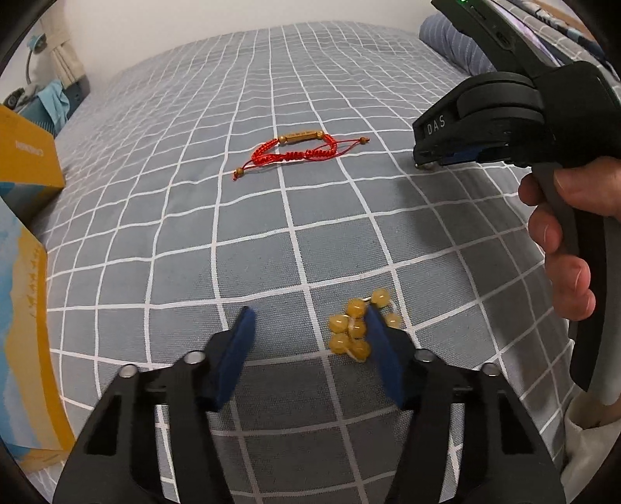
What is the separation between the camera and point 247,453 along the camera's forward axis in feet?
0.265

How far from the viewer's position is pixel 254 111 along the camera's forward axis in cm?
25.3

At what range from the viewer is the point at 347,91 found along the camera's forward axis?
29.2 cm

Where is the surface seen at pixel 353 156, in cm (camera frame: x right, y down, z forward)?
(3.7, -8.1, 18.4)

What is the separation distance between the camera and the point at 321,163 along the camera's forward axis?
179 mm

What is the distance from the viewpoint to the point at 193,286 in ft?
0.408

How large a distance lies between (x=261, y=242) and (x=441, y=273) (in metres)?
0.107

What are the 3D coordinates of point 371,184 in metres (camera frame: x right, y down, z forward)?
(0.045, -0.050, 0.162)

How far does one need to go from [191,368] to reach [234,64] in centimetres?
65.6

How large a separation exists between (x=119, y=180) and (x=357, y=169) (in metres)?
0.245

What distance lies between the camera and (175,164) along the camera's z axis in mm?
194

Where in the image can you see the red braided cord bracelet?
(299,151)

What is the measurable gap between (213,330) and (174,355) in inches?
1.10

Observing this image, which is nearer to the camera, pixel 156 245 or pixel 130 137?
pixel 156 245

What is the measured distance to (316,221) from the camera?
0.143 meters

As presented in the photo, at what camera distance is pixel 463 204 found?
0.153 meters

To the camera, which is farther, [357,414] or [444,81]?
[444,81]

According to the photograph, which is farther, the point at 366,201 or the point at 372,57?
the point at 372,57
